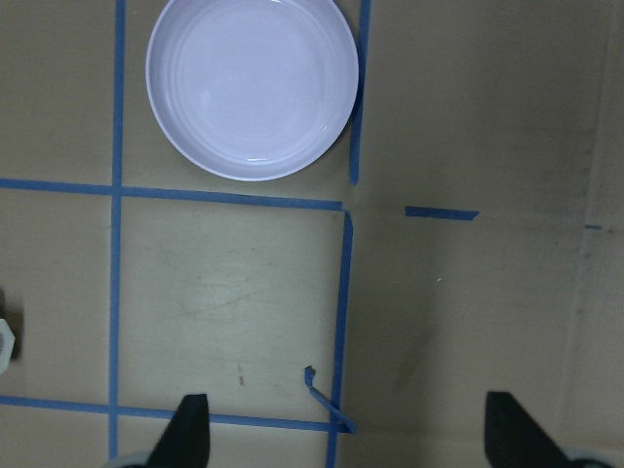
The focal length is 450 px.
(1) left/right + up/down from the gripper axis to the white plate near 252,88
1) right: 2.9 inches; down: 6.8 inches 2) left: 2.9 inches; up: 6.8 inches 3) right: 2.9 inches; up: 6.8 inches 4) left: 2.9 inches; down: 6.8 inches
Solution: 2)
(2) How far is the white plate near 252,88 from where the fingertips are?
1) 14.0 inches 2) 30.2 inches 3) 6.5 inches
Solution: 1)
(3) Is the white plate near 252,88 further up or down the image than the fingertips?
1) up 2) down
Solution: 1)
